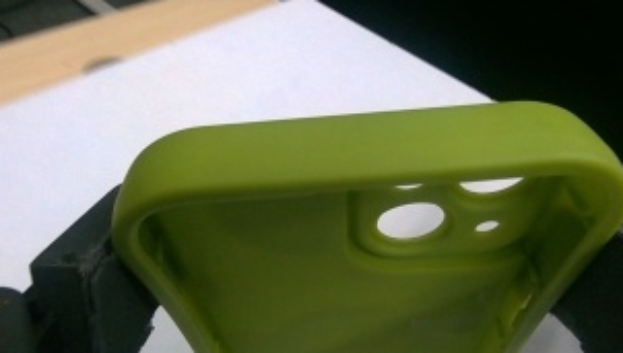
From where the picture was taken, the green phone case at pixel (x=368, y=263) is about 8.5 cm away.
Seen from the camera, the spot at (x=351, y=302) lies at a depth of 9.4 cm.
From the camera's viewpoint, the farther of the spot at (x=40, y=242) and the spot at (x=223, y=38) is the spot at (x=223, y=38).
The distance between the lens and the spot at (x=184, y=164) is 6.3 cm.
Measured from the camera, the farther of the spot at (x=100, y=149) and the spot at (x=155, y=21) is the spot at (x=155, y=21).
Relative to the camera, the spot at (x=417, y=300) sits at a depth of 9.4 cm.
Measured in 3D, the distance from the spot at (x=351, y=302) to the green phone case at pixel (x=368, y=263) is 1.3 cm.
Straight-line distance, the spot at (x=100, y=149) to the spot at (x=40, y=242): 7.6 cm.
